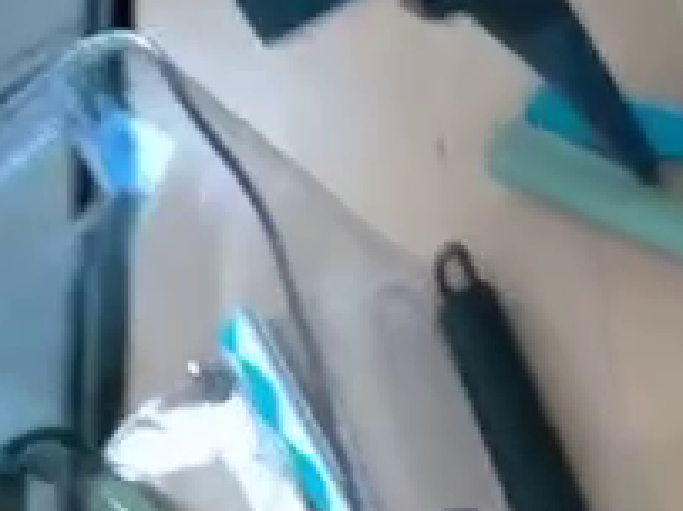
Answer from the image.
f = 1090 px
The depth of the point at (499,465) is 279 mm.
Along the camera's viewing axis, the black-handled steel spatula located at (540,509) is 263 mm out.
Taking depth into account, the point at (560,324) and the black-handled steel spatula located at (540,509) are 58 mm apart.
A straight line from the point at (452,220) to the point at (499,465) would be 89 mm long.
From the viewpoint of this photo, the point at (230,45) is 444 mm away.
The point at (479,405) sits 290 mm from the camera.
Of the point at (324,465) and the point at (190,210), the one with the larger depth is the point at (190,210).
